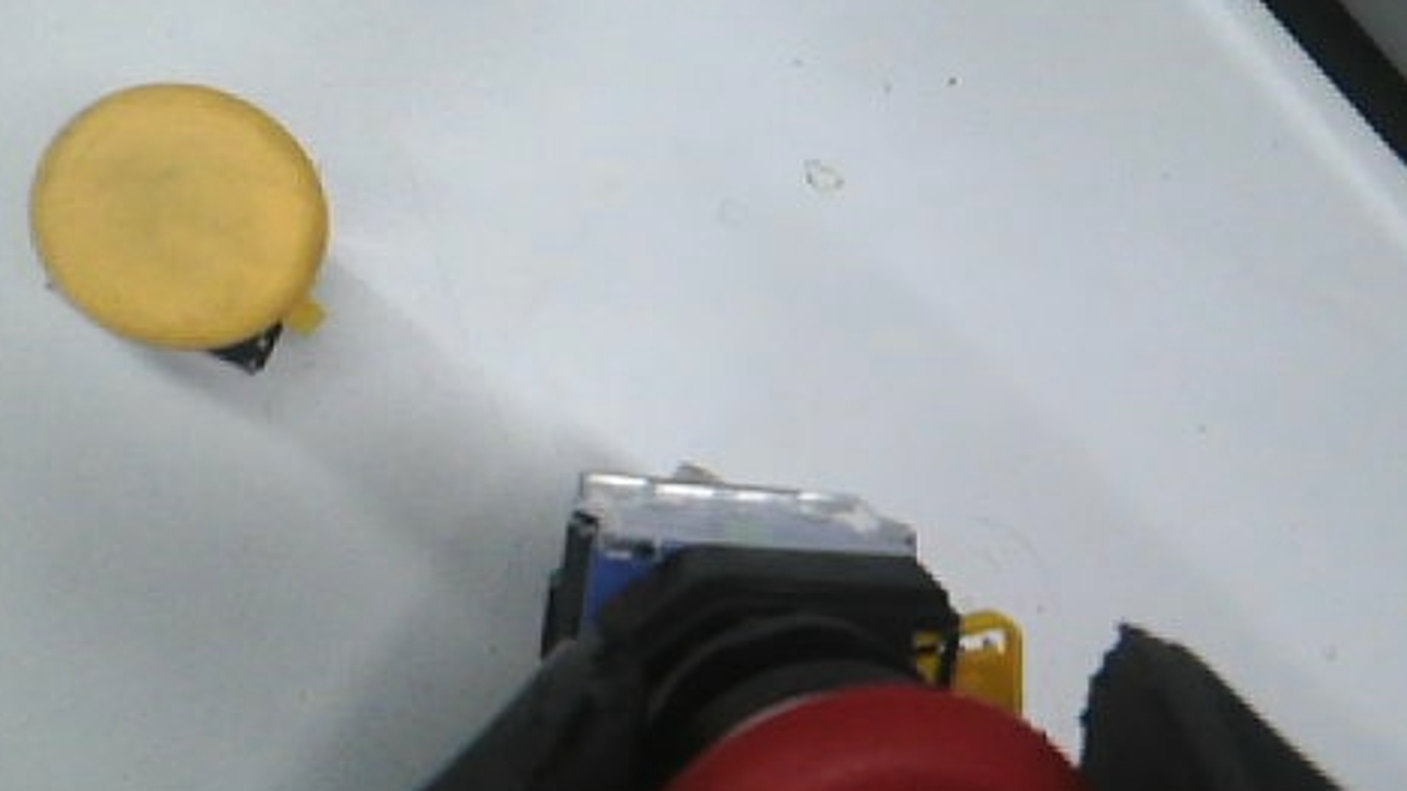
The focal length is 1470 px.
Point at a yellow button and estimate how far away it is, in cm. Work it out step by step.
Pixel: (178, 200)
Endpoints: (178, 85), (178, 347)
Span in the image = 347 - 85 = 262 px
Actual span ~ 3.7 cm
Distance = focal length * actual span / span in the image = 1470 * 3.7 / 262 = 20.8 cm
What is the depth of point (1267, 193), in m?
0.373
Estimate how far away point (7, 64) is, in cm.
26.5
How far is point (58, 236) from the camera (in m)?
0.203
